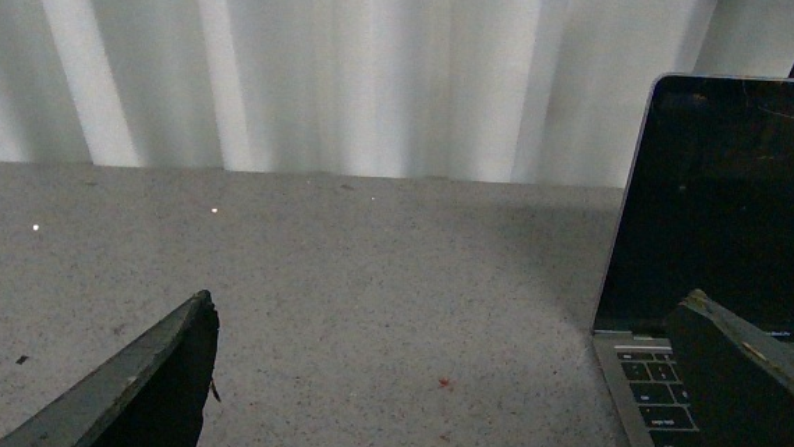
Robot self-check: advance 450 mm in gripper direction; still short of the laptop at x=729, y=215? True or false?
false
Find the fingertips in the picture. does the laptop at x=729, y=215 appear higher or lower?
higher
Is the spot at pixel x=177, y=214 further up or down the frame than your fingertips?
up
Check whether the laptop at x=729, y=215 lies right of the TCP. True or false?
true
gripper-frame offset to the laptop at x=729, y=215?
right: 221 mm, down: 132 mm and forward: 243 mm
